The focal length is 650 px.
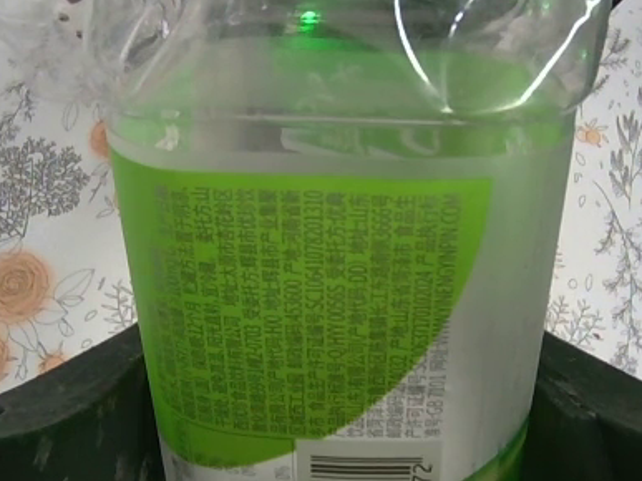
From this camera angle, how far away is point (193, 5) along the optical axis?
63 mm

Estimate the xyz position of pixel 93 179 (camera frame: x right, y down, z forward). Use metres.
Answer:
(-0.137, -0.037, 0.392)

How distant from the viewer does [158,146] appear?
63 mm

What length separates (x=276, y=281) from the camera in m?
0.066

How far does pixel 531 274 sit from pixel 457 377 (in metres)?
0.014

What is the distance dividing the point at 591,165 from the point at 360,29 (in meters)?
0.422

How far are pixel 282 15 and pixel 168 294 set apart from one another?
0.032m

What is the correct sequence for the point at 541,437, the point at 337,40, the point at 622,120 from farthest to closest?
the point at 622,120 → the point at 541,437 → the point at 337,40

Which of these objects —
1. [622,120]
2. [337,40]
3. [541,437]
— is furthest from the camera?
[622,120]

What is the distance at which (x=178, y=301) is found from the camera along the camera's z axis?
0.233 ft

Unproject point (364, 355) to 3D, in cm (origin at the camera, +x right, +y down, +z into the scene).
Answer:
(0.5, 1.2, 6.9)

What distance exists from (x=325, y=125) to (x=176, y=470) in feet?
0.174

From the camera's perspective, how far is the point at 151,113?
62mm

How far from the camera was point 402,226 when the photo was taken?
6.2 centimetres

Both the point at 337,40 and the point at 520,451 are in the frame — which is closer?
the point at 337,40

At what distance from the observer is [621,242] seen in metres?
0.422

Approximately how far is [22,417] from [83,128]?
1.177 feet

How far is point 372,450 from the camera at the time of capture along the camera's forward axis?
75 millimetres

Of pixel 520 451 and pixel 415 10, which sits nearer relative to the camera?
pixel 415 10

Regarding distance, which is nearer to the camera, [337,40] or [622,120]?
[337,40]

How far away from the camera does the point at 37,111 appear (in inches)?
15.82

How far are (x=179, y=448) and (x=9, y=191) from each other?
0.347 meters

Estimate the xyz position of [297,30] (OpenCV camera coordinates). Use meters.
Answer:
(-0.002, -0.020, 0.060)
